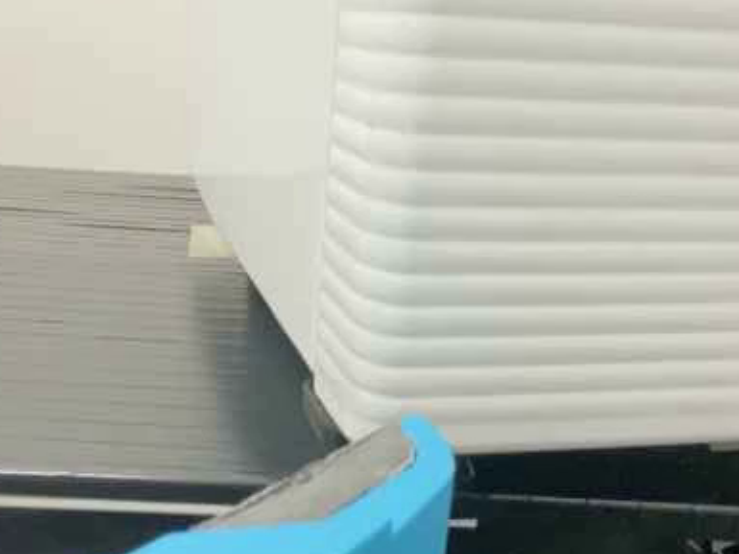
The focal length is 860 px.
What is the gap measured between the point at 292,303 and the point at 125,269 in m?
0.29

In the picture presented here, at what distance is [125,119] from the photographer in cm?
95.6

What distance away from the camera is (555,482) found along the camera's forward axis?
0.29 m

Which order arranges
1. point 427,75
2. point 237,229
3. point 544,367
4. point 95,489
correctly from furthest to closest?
1. point 237,229
2. point 95,489
3. point 544,367
4. point 427,75

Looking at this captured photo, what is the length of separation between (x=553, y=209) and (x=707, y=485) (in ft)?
0.48

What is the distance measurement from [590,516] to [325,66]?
169mm

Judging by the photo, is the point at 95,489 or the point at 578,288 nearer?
the point at 578,288

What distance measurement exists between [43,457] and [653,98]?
21.8cm

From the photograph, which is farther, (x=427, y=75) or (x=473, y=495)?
(x=473, y=495)

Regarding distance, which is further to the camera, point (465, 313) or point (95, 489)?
point (95, 489)

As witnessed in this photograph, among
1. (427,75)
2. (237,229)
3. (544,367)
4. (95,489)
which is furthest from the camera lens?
(237,229)

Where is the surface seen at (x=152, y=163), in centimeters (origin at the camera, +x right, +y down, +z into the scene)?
(-24.4, -12.8, 97.1)

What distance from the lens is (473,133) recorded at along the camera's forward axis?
19.0 centimetres

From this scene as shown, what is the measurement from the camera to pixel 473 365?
208 millimetres

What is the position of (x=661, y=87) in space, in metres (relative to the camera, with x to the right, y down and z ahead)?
(0.063, -0.041, 0.196)

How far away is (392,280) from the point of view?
0.20 metres

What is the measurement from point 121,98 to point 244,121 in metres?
0.64

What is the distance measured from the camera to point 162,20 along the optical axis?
92.9 centimetres

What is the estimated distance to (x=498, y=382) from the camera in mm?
211

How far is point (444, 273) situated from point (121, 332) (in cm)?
26.0

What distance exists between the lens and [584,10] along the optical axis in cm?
18.6

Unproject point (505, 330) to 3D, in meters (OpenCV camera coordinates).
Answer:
(0.032, 0.013, 0.207)

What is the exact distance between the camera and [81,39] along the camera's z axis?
0.93m
